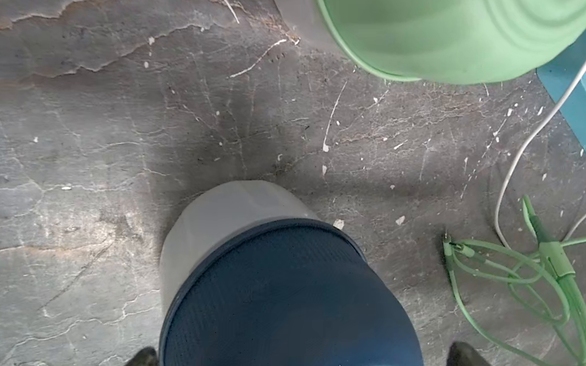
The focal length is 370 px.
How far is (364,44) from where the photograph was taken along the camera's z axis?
0.12 meters

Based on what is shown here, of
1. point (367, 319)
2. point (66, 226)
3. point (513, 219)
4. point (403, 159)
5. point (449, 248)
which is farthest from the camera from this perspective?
point (513, 219)

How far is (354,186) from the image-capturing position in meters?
0.23

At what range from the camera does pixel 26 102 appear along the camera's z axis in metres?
0.15

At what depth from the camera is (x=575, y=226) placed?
0.36 meters

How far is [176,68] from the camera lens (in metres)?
0.17

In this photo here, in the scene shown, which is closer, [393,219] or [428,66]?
[428,66]

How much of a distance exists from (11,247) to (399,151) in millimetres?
208

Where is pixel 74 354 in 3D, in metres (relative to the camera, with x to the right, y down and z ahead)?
(-0.109, 0.079, 0.193)

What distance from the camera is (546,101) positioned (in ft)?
0.92

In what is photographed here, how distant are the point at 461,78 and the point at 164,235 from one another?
152mm

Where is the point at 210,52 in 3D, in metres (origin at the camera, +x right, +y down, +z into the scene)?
(-0.038, -0.057, 0.168)

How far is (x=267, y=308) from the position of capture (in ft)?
0.38

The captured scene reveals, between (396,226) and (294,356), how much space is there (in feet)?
0.55

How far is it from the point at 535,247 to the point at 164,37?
358mm

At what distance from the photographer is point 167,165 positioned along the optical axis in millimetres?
179

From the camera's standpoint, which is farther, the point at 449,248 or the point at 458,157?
the point at 449,248

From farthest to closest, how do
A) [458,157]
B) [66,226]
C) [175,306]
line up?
1. [458,157]
2. [66,226]
3. [175,306]

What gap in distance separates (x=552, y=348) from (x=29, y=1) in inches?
21.85

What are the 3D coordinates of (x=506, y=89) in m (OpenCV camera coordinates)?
(0.154, -0.064, 0.257)

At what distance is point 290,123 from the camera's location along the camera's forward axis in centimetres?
19.7

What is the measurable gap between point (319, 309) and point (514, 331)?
0.36 m

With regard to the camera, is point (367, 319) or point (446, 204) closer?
point (367, 319)
